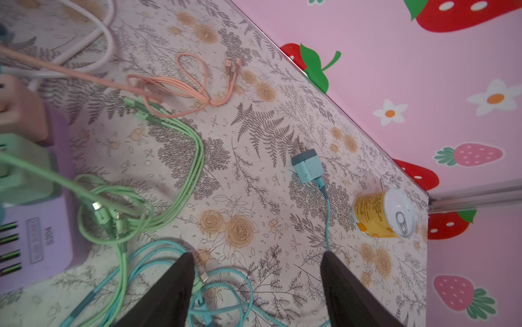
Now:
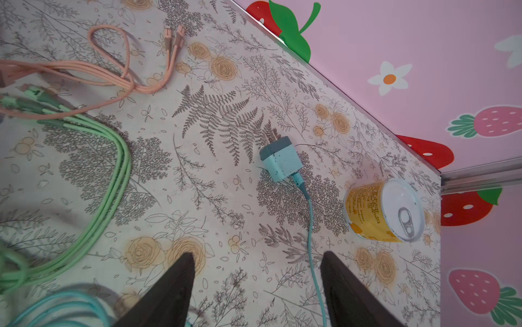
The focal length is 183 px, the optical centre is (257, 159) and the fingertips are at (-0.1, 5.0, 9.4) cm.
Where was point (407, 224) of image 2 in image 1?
[402, 224]
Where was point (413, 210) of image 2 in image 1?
[407, 214]
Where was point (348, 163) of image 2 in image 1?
[356, 176]
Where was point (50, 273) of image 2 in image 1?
[152, 226]
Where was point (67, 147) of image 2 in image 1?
[162, 138]
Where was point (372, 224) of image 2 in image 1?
[375, 222]
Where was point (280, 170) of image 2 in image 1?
[308, 173]
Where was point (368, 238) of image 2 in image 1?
[371, 235]
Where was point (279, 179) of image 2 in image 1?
[306, 180]
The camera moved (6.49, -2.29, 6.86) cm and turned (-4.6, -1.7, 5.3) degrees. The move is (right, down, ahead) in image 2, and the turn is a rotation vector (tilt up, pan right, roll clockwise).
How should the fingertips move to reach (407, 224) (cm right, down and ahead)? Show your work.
In image 1: (402, 224)
Lens distortion: small
Without the rotation = (402, 224) rotated by (4.6, 1.7, -5.3) degrees = (412, 195)
Disparity in y = 195 − 224 = -29 px
Pixels from centre = 195 − 159 = 36 px
Depth = (focal length × move down − pixels from centre × move ahead) ÷ disparity = (183 × (-2.29) − 36 × 6.86) ÷ (-29) = (-419.07 − 246.96) ÷ (-29) = -666.03 ÷ (-29) = 23.0 cm
Right of the camera ≈ 18.9 cm
Down from the camera ≈ 7.6 cm
Offset = (right, down, depth) − fingertips = (18.9, 7.6, 23.0) − (-0.1, 5.0, 9.4) = (19.0, 2.6, 13.6) cm
Between the fingers? no
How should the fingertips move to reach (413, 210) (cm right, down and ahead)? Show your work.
In image 1: (407, 214)
Lens distortion: small
Without the rotation = (407, 214) rotated by (4.6, 1.7, -5.3) degrees = (417, 185)
Disparity in y = 185 − 210 = -25 px
Pixels from centre = 185 − 159 = 26 px
Depth = (focal length × move down − pixels from centre × move ahead) ÷ disparity = (183 × (-2.29) − 26 × 6.86) ÷ (-25) = (-419.07 − 178.36) ÷ (-25) = -597.43 ÷ (-25) = 23.9 cm
Right of the camera ≈ 20.4 cm
Down from the camera ≈ 6.2 cm
Offset = (right, down, depth) − fingertips = (20.4, 6.2, 23.9) − (-0.1, 5.0, 9.4) = (20.5, 1.2, 14.5) cm
Between the fingers? no
